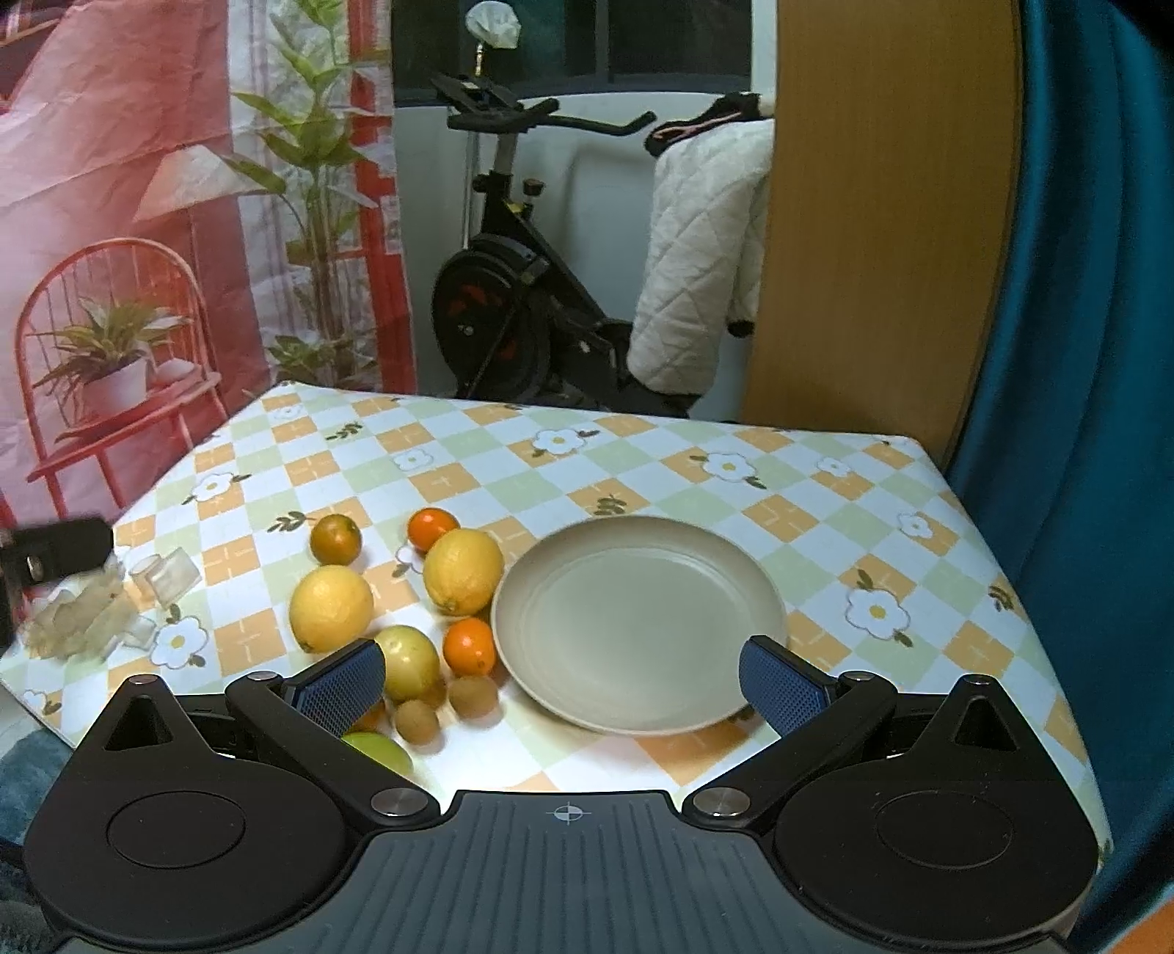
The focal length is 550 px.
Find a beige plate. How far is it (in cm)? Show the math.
Position in the image: (621, 621)
Endpoints: (492, 625), (784, 625)
Size in pixels = 784 - 492 = 292 px
Real size: about 19.7 cm
Distance = focal length * real size / size in pixels = 550 * 19.7 / 292 = 37.1 cm
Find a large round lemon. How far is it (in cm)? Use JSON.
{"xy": [332, 604], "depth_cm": 33.6}
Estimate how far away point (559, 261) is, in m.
1.253
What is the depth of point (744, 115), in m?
0.742
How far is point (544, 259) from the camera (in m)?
1.262
